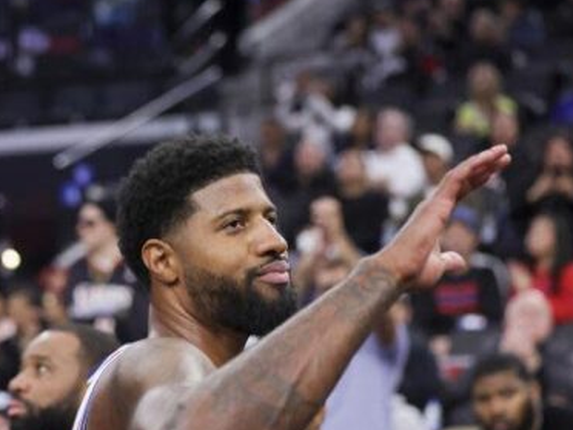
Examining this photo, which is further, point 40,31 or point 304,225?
point 40,31

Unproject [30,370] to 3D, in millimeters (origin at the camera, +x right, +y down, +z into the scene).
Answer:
(-787, 478, 6332)

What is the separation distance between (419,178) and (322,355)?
10.1 m

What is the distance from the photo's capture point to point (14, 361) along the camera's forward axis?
11.3m

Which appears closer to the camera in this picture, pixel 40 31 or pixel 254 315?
pixel 254 315

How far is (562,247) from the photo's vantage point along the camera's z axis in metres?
12.0

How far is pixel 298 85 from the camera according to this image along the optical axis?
17761mm

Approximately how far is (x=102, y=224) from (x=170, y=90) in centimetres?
764

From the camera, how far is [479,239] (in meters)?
12.7

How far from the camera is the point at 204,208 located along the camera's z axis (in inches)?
164

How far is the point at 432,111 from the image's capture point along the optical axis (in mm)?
16401

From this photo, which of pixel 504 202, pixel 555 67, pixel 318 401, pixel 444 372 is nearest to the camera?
pixel 318 401

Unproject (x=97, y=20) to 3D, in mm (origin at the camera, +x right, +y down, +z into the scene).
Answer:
(-1821, -1875, 19923)

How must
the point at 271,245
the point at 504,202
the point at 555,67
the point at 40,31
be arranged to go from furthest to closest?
the point at 40,31, the point at 555,67, the point at 504,202, the point at 271,245

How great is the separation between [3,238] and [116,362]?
42.1 feet

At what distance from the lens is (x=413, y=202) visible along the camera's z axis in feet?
43.3

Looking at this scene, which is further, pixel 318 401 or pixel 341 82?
pixel 341 82

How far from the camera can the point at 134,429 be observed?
136 inches

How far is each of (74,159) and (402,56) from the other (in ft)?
9.83

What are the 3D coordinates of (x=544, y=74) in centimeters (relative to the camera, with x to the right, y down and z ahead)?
(204, -111, 1644)

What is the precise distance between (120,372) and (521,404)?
4.30 meters

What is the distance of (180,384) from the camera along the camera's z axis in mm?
3545

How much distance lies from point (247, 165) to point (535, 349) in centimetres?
592
